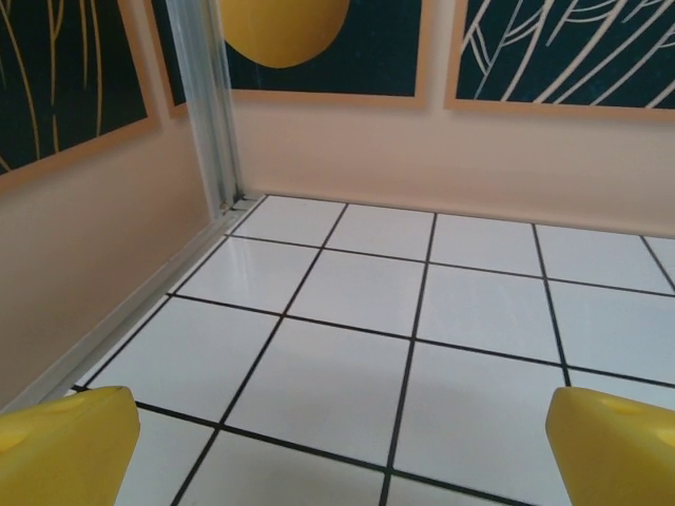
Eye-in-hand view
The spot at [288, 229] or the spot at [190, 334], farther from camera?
spot at [288, 229]
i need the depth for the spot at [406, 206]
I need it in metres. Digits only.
0.508
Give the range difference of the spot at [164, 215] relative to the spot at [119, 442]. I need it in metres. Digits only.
0.356
